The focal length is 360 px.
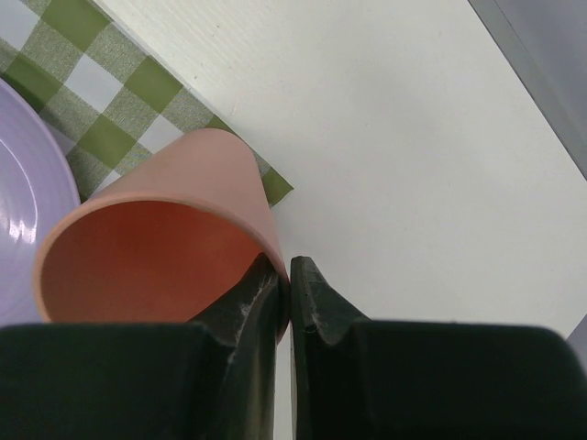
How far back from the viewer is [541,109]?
323 mm

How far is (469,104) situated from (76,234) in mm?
296

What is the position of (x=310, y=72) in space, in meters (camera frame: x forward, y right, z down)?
(0.250, 0.013, -0.101)

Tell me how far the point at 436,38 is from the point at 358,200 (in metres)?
0.137

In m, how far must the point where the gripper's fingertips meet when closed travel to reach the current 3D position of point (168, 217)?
0.078

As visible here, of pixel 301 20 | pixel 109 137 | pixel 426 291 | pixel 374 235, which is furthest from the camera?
pixel 426 291

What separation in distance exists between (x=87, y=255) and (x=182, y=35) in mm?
153

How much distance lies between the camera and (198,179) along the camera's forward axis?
0.420ft

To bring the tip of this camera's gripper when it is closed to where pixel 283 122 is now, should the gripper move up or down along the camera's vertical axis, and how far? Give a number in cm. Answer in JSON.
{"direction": "up", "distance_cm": 8.5}

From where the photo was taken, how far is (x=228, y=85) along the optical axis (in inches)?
9.30

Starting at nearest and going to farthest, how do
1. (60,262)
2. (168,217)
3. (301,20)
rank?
(60,262)
(168,217)
(301,20)

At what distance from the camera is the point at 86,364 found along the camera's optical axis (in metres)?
0.031

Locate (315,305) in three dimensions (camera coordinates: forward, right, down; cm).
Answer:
(8.9, 0.6, 2.2)

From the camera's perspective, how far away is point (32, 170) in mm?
205

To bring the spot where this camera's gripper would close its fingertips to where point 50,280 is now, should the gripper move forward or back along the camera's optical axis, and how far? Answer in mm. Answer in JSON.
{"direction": "back", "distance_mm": 30}

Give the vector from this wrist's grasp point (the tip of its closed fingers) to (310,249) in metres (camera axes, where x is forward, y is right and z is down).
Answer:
(0.130, 0.017, 0.007)

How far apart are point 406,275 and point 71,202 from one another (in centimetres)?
25.9

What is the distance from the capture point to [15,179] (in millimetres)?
205

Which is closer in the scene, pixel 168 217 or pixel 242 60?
pixel 168 217

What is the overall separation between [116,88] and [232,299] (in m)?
0.177

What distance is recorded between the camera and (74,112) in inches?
8.33

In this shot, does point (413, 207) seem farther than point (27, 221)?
Yes

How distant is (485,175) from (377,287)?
138 mm

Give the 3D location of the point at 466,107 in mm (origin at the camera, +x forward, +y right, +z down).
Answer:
(294, 144, -90)

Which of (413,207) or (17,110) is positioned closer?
(17,110)

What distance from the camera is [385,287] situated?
0.308 metres

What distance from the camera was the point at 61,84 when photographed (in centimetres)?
20.6
